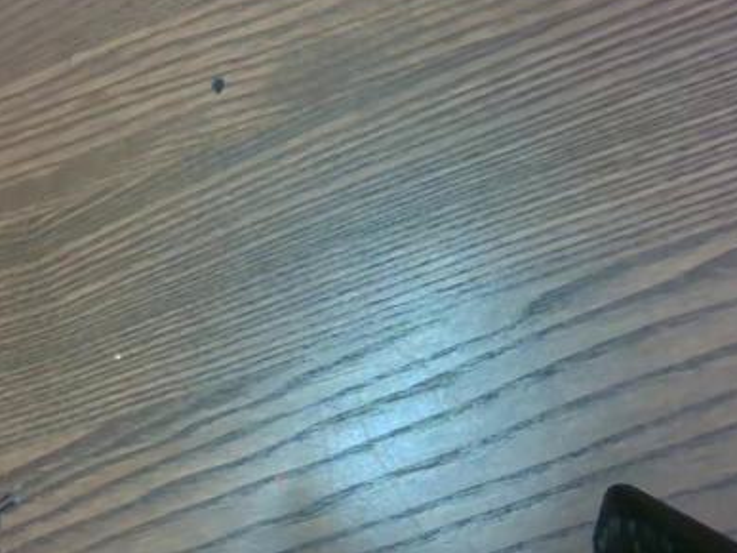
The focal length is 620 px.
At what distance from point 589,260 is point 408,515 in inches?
3.69

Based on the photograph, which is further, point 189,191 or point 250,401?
point 189,191

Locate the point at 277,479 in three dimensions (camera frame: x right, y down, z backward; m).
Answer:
(-0.029, 0.063, -0.190)

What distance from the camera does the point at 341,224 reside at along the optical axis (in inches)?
8.40

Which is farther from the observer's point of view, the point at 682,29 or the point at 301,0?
the point at 301,0

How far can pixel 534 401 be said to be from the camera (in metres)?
0.185

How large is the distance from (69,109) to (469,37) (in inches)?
6.52

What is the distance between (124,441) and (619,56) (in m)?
0.210

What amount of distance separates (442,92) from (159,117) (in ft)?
0.366

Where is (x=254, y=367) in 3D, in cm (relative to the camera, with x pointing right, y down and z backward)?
(-3.8, 3.0, -20.2)

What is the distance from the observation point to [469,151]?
0.703 ft

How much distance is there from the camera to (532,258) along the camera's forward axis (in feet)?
0.653

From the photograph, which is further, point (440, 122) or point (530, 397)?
point (440, 122)

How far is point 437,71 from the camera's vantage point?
226 mm

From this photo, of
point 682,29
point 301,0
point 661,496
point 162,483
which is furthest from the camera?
point 301,0

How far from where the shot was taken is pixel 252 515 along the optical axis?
187mm

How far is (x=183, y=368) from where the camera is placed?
20.6 cm

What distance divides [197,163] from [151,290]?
52 mm

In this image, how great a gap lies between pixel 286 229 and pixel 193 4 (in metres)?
0.117

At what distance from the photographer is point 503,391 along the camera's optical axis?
18.8 centimetres

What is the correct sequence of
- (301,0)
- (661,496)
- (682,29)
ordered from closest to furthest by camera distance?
(661,496) → (682,29) → (301,0)

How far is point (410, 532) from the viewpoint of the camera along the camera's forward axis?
7.05 inches

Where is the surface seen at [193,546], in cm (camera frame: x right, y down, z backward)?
(-5.5, 8.5, -18.7)
